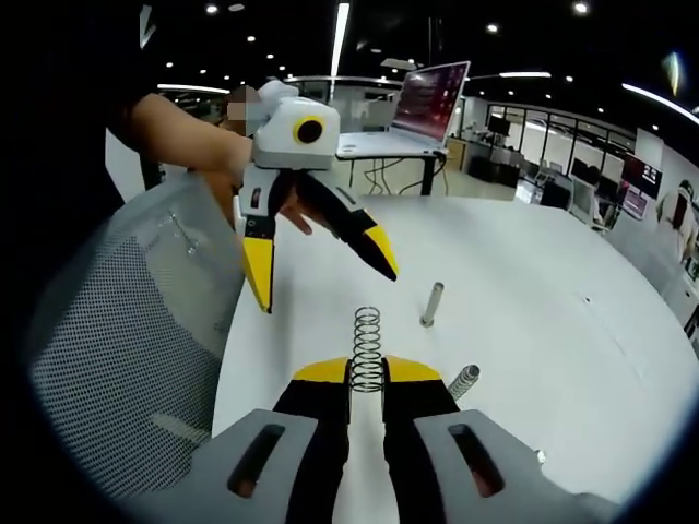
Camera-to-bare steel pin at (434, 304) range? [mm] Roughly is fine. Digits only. 239
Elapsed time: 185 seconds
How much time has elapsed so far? 185 seconds
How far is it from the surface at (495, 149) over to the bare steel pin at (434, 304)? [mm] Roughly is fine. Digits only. 5011
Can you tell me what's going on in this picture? A gripper with yellow tips holds a metal spring over a white table while a second, similar gripper reaches in from the left in an office.
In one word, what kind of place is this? Office
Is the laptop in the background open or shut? Open
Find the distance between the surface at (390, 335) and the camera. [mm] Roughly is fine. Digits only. 245
